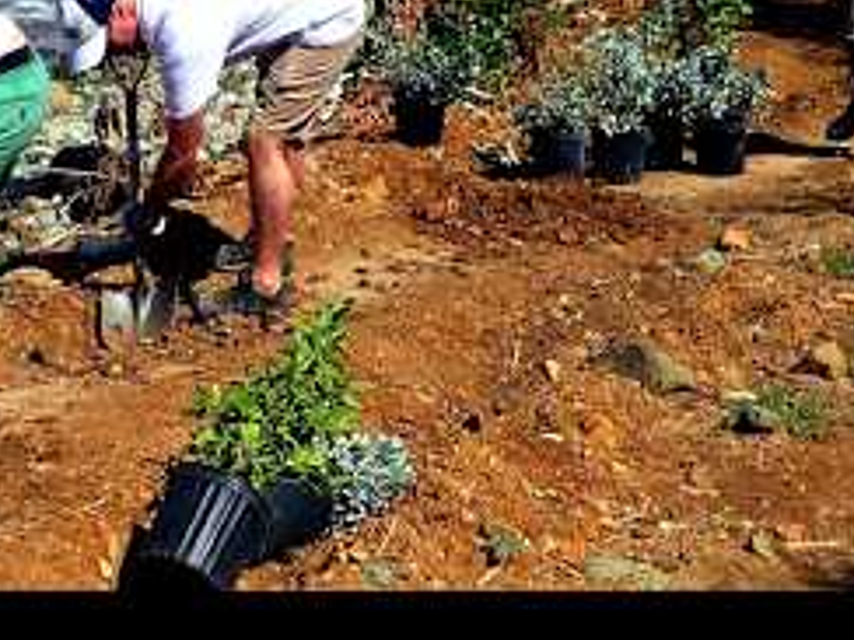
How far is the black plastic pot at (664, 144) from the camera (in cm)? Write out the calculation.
Endpoints: (667, 118), (667, 171)
Real size: about 27.3 cm
Size in pixels = 171 - 118 = 53 px
Focal length: about 1640 px
Distance from the camera = focal length * real size / size in pixels = 1640 * 27.3 / 53 = 844.8 cm
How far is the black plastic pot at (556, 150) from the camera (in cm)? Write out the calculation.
Endpoints: (530, 151), (589, 151)
Real size: about 29.5 cm
Size in pixels = 589 - 530 = 59 px
Distance from the camera = focal length * real size / size in pixels = 1640 * 29.5 / 59 = 820.0 cm
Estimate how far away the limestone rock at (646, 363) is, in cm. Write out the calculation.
Endpoints: (605, 345), (695, 389)
Real size: about 34.1 cm
Size in pixels = sqrt((695 - 605)^2 + (389 - 345)^2) = 100 px
Distance from the camera = focal length * real size / size in pixels = 1640 * 34.1 / 100 = 559.2 cm
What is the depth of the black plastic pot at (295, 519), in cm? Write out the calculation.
Endpoints: (284, 480), (284, 555)
Real size: about 19.7 cm
Size in pixels = 555 - 480 = 75 px
Distance from the camera = focal length * real size / size in pixels = 1640 * 19.7 / 75 = 430.8 cm
